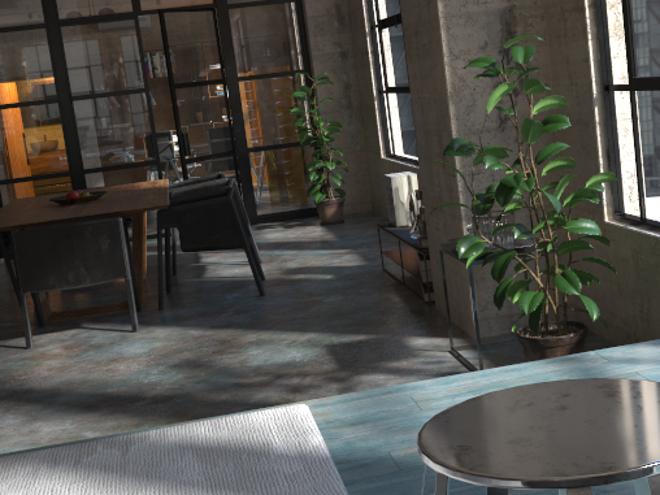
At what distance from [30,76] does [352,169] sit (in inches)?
134

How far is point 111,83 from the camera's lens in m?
12.1

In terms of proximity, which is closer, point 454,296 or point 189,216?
point 454,296

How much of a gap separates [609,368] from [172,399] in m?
2.73

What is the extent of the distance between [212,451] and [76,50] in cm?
935

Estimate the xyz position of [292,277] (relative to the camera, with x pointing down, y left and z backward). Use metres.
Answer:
(0.23, 0.28, -8.84)

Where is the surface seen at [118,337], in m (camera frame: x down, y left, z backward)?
(0.57, 1.34, -7.45)

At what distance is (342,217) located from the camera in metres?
11.7

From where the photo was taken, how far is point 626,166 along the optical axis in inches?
210

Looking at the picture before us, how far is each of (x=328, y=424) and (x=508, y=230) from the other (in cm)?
218

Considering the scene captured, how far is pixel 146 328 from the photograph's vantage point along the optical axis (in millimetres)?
7632

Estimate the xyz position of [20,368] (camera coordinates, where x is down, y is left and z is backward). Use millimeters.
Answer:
(710, 1811, -6931)

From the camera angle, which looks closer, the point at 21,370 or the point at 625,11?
the point at 625,11

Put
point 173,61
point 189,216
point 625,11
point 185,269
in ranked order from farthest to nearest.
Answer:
point 173,61
point 185,269
point 189,216
point 625,11

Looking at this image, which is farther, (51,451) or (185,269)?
(185,269)

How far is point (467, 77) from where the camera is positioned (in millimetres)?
5940

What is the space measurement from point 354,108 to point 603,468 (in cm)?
1091

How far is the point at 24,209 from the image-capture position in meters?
8.83

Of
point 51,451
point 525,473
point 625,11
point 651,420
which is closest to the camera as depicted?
point 525,473

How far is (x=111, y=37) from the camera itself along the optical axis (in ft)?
39.5

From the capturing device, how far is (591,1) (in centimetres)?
539

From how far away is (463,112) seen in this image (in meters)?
5.96

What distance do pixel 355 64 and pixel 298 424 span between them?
9.00 meters
